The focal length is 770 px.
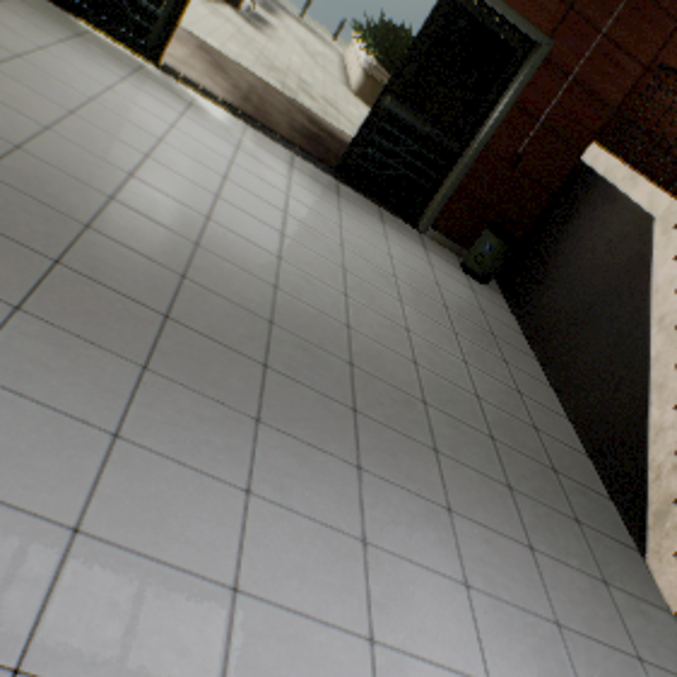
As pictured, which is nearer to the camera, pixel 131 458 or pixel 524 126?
pixel 131 458

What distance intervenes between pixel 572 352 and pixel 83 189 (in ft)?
13.1

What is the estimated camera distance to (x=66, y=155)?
4.61 metres

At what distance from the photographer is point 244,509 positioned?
279 cm

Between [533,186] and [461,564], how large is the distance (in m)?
5.62

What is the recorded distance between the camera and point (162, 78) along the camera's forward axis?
7337mm

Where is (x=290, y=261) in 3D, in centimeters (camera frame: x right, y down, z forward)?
(-28, -50, 520)

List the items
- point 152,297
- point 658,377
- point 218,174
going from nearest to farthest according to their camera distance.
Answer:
point 152,297
point 658,377
point 218,174

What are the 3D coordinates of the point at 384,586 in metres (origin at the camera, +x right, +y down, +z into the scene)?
(0.18, 0.93, 2.83)

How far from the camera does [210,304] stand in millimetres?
4022

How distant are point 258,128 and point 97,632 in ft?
21.1

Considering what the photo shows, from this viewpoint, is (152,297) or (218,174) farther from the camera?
(218,174)

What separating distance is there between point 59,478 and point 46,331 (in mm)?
800

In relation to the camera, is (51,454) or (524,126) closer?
(51,454)

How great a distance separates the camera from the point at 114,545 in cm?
234

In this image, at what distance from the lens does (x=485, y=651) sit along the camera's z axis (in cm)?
282

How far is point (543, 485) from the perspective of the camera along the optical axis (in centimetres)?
441

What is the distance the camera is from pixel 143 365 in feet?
10.6

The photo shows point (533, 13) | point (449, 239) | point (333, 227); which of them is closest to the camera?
point (333, 227)

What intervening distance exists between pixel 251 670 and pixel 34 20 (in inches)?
232

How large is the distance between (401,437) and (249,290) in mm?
1227

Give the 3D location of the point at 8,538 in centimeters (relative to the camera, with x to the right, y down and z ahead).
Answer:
(-86, 54, 218)

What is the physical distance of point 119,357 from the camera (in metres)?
3.19
